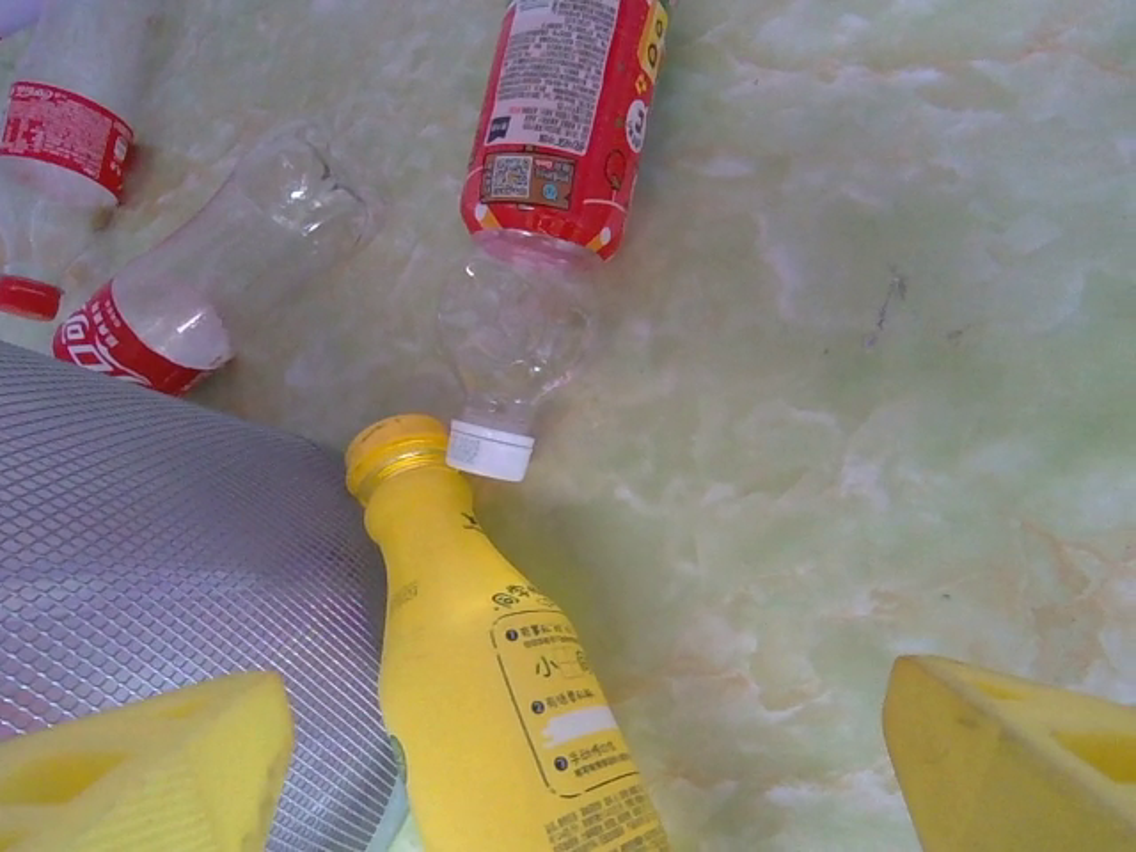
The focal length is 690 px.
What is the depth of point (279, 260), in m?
0.318
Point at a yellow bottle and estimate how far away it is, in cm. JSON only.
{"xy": [499, 694], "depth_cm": 19.1}
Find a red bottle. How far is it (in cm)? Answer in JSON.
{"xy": [560, 107], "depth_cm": 23.1}
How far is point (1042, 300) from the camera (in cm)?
21.0
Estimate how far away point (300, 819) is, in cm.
22.1
